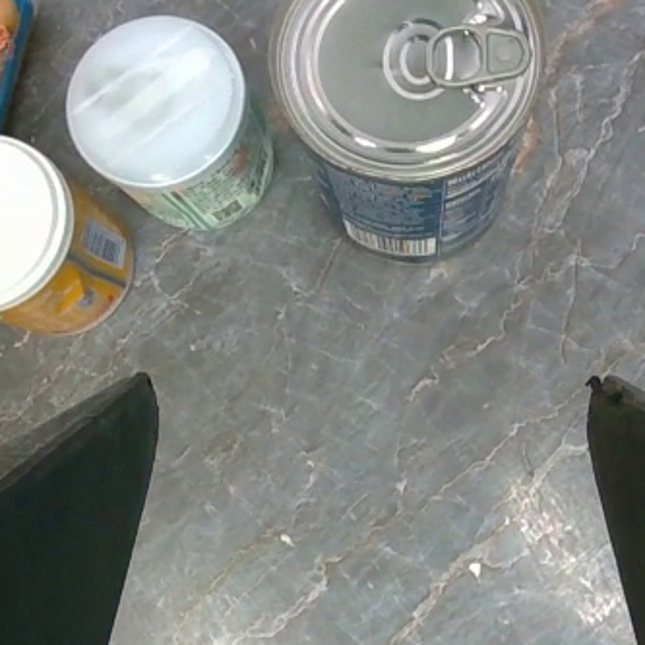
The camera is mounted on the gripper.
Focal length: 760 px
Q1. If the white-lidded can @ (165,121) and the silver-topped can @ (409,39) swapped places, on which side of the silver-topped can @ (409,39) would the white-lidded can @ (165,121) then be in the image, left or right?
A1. right

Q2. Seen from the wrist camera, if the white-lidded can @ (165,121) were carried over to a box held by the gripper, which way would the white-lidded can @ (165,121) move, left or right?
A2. right

